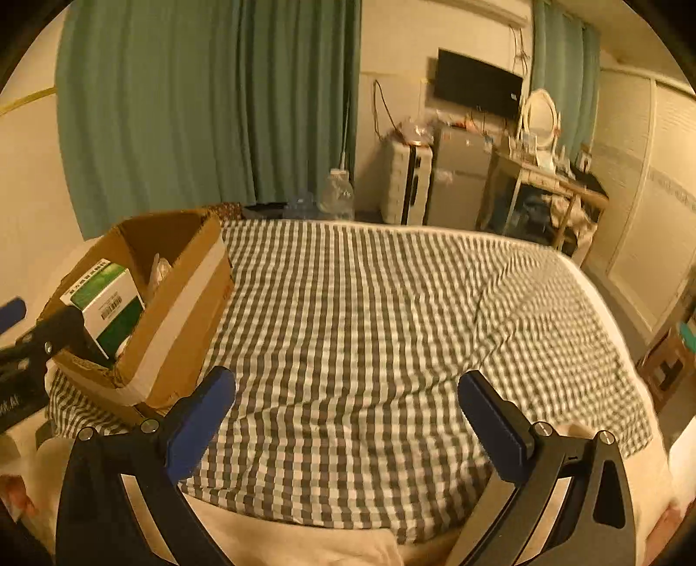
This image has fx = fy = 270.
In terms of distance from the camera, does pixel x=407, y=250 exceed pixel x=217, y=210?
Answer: No
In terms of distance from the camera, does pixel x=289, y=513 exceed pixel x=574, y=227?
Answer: No
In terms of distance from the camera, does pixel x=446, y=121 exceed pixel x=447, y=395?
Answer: Yes
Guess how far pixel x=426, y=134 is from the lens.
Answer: 56.7 inches
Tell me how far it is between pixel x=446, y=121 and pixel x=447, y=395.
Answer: 75.1 inches
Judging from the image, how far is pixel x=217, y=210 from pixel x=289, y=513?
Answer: 70.5 inches
